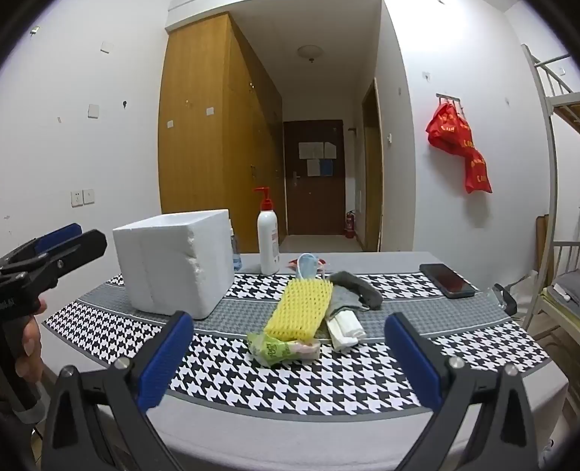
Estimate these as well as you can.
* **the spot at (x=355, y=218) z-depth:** 3.80 m
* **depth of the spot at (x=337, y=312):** 0.32 m
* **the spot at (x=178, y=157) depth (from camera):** 1.55 m
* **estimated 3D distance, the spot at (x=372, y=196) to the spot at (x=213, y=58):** 2.38 m
